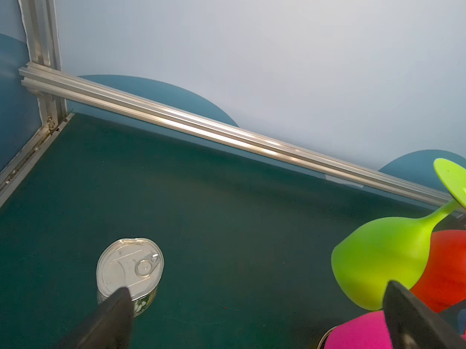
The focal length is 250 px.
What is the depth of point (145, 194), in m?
0.433
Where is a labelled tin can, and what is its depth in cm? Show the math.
Location: (129, 266)
Edge pixels: (97, 264), (158, 282)
Span in the image = sqrt((158 - 97)**2 + (282 - 264)**2) = 64 px
Real span ~ 7.1 cm
Depth = focal length * real span / span in the image = 250 * 7.1 / 64 = 27.7 cm
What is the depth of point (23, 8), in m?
0.364
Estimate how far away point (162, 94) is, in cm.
49.6
